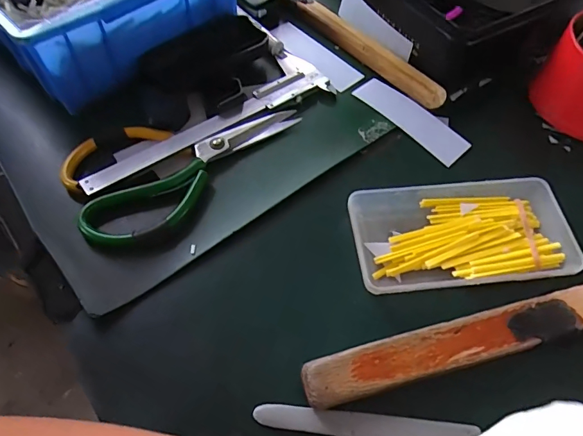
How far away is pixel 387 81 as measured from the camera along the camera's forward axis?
1.323 ft

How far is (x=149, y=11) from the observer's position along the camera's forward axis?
36.5cm

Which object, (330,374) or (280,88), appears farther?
(280,88)

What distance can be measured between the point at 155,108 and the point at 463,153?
0.876ft

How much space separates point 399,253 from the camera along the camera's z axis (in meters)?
0.31

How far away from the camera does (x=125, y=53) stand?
0.38m

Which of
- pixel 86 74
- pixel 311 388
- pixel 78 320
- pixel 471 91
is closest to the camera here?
pixel 311 388

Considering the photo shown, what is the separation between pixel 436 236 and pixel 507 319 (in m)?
0.07

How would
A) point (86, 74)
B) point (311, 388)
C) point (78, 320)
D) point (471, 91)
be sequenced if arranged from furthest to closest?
point (471, 91), point (86, 74), point (78, 320), point (311, 388)

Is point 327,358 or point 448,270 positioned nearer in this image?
point 327,358

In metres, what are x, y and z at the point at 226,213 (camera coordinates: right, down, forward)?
(-0.049, -0.003, 0.326)

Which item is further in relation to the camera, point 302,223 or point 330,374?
point 302,223

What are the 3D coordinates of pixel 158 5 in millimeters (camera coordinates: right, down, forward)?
(-114, -183, 368)

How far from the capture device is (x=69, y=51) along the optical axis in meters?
0.34

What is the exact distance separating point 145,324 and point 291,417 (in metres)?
0.11

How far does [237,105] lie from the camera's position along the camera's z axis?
0.38m

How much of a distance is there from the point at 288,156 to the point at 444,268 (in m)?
0.15

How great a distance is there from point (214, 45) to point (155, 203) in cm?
17.3

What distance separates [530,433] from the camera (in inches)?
6.95

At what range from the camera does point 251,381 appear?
0.870ft

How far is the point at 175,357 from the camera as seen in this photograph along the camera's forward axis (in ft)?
0.83

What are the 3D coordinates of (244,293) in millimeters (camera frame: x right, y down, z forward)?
(-32, 51, 288)

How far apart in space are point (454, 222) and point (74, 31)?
1.063ft
